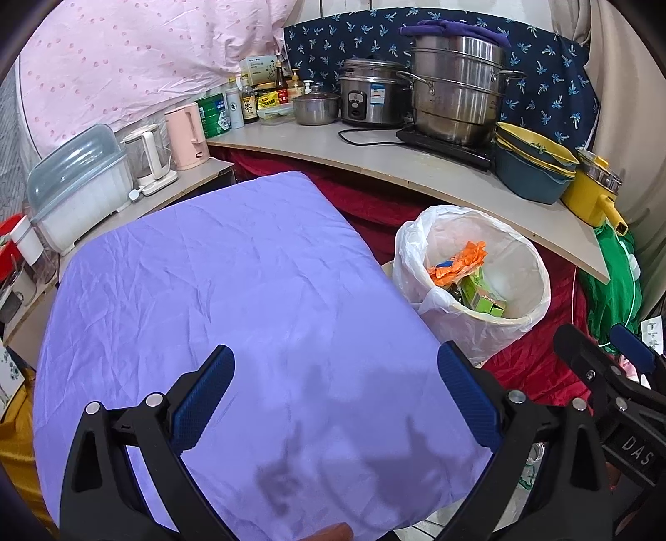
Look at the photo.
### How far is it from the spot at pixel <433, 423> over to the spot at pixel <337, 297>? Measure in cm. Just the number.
19

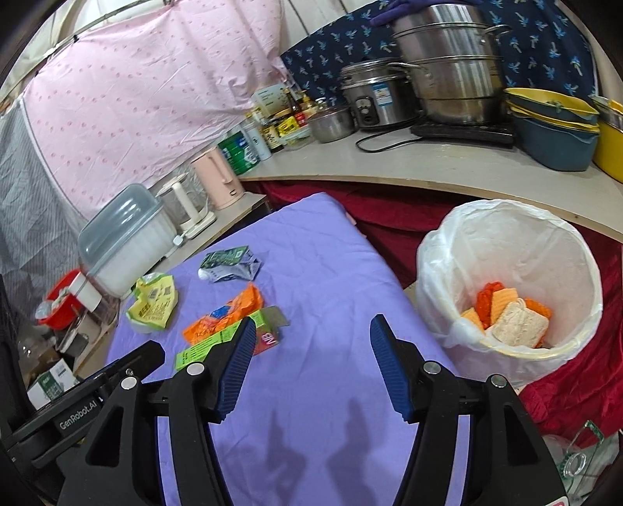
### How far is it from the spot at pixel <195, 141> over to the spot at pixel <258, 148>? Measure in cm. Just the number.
30

